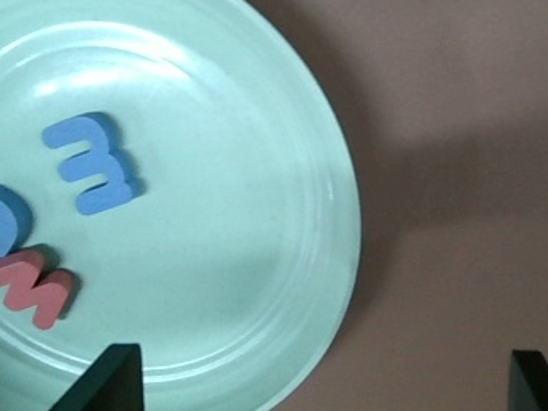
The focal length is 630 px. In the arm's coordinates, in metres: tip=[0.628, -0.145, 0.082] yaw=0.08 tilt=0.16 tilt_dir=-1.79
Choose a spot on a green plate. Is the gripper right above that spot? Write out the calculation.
Green plate: at (5, 34)
Going straight down, the gripper lands at: (345, 282)
Gap right in the image ≈ -0.122 m
Gap up in the image ≈ 0.088 m
Image right, in the arm's axes = (cos(yaw), sin(yaw)) = (cos(0.08), sin(0.08)) = (0.997, 0.080)
Image up, in the arm's axes = (-sin(yaw), cos(yaw)) = (-0.080, 0.997)
Move = gap right * image right + gap up * image up = -0.122 * (0.997, 0.080) + 0.088 * (-0.080, 0.997) = (-0.129, 0.078) m
Target = tip + move = (0.628, -0.145) + (-0.129, 0.078) = (0.499, -0.067) m
Length of the move = sqrt((-0.129)^2 + 0.078^2) = 0.151 m
Lined up (within 0.02 m)? 0.151 >= 0.02, so no
